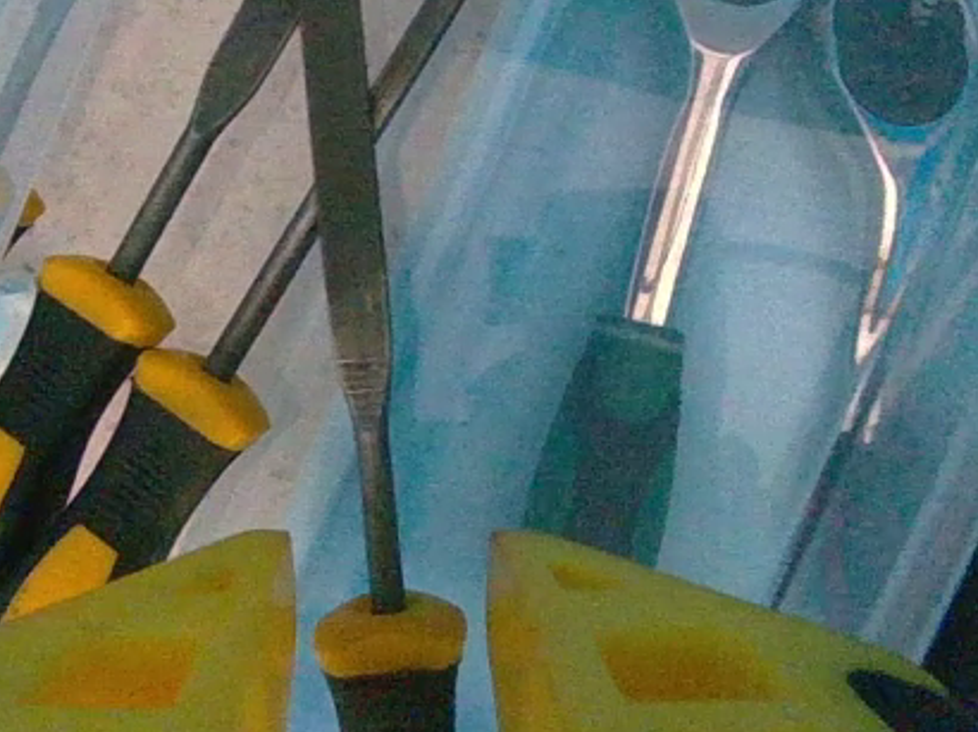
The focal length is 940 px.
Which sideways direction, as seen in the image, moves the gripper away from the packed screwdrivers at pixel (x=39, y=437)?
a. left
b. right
b. right
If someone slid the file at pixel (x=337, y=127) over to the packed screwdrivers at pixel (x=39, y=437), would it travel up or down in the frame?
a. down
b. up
a. down
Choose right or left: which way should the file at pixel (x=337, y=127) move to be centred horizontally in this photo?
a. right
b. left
a. right
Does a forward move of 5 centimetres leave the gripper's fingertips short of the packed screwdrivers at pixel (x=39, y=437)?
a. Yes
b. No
b. No
